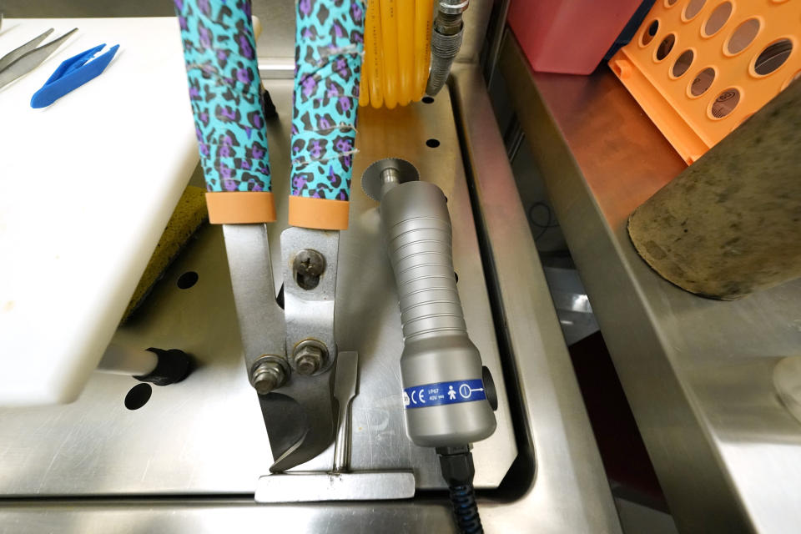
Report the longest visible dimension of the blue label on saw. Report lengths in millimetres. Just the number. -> 50
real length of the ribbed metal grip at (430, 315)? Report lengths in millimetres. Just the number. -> 183
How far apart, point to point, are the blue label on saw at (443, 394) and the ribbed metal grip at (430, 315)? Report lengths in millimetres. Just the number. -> 52
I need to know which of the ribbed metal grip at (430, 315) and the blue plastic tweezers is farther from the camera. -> blue plastic tweezers
